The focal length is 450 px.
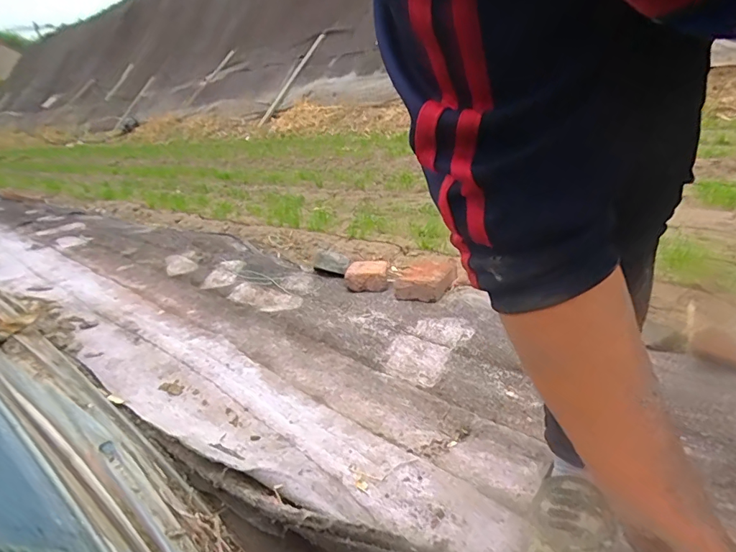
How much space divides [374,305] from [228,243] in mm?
1004

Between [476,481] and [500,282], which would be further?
[476,481]

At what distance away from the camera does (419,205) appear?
2.454 m

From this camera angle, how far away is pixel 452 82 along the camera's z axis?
0.219 meters

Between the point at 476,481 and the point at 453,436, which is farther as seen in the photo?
the point at 453,436

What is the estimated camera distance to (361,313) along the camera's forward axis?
1118mm

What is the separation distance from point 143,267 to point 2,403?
969 mm

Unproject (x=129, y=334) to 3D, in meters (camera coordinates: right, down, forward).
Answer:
(-0.591, 0.145, 1.106)

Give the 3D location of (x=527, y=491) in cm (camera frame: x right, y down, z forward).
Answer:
(21.2, 28.6, 59.3)

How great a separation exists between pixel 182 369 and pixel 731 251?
173.0 centimetres

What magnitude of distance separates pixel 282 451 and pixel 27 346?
2.354 feet

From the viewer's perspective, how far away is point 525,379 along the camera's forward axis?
0.797 metres

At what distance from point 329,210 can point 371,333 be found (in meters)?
1.723

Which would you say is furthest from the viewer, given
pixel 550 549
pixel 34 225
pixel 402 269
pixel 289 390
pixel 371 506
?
pixel 34 225

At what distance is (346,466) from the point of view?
650 mm

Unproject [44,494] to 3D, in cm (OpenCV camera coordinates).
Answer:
(-39.2, 26.5, 54.1)

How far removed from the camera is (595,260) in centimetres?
27.1

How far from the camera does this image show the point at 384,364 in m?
0.912

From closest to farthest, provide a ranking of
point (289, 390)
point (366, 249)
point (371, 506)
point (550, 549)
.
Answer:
point (550, 549), point (371, 506), point (289, 390), point (366, 249)

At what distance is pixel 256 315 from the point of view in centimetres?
119.3

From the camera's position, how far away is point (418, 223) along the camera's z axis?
2.226 meters

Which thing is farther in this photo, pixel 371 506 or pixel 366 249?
pixel 366 249

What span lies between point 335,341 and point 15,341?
2.365ft
